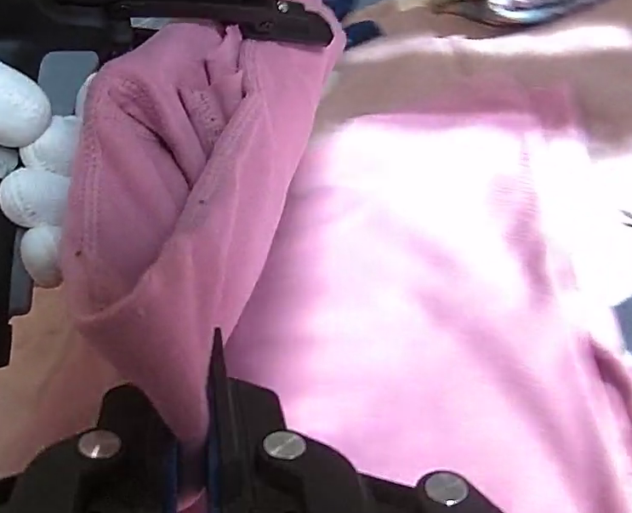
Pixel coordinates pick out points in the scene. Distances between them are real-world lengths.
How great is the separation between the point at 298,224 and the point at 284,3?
0.441ft

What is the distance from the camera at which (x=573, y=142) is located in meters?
0.23

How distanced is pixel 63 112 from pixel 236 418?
0.10 metres

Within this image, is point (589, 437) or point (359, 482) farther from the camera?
point (589, 437)

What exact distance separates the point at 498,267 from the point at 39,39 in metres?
0.18

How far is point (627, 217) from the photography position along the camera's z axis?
0.622ft

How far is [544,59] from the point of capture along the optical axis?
307mm

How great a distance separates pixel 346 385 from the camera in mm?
183

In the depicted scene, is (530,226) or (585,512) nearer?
(585,512)

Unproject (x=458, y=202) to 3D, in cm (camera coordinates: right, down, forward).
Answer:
(6.6, -2.3, 23.3)

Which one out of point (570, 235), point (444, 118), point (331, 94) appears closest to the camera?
point (570, 235)

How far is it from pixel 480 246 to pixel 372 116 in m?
0.17

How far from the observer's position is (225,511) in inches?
2.75

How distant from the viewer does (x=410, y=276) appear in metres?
0.22

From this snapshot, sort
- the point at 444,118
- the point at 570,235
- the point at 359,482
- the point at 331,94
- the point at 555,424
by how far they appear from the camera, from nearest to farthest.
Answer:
the point at 359,482, the point at 555,424, the point at 570,235, the point at 444,118, the point at 331,94

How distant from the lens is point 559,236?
7.94 inches

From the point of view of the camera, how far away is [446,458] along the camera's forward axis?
148mm

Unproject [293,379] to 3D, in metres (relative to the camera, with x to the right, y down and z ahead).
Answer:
(-0.007, 0.046, 0.193)

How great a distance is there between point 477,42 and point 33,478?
39.5 cm

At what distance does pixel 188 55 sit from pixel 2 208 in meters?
0.07

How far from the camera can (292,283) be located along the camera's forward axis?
0.24 metres

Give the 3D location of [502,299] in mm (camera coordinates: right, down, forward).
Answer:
(72, 17, 191)
